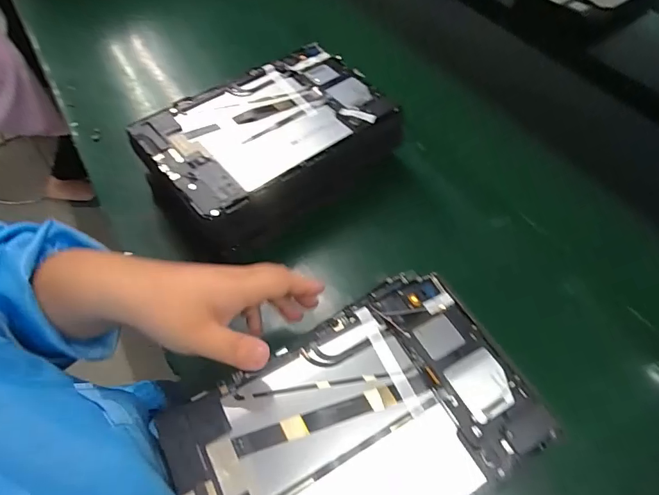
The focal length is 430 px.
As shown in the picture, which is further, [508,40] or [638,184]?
[508,40]

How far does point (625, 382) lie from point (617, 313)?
65mm

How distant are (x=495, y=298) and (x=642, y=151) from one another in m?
0.37

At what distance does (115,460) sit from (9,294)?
12.7 cm

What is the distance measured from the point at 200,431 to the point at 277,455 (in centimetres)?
5.4

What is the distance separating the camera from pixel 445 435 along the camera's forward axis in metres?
0.31

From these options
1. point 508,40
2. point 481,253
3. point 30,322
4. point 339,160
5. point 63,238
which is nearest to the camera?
point 30,322

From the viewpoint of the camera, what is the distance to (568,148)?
0.61 metres

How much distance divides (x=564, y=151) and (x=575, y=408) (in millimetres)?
376

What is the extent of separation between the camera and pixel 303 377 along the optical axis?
312 millimetres

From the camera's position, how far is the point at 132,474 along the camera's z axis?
244mm

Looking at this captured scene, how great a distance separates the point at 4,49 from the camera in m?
1.07

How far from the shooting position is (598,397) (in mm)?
381

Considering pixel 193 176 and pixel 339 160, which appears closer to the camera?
pixel 193 176

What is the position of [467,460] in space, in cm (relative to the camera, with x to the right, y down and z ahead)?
(9.7, 15.0, 30.2)

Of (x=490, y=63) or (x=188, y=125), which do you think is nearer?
(x=188, y=125)

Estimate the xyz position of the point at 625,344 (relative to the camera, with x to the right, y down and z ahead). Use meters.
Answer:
(0.271, 0.089, 0.393)

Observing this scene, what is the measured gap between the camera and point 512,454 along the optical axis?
283 millimetres

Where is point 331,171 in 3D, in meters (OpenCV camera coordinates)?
(0.002, -0.077, 0.432)

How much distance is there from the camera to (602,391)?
0.38 meters

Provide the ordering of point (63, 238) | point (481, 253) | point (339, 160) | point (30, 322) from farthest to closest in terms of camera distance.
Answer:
1. point (481, 253)
2. point (339, 160)
3. point (63, 238)
4. point (30, 322)

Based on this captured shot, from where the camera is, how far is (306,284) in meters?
0.32

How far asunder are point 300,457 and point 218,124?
318 millimetres
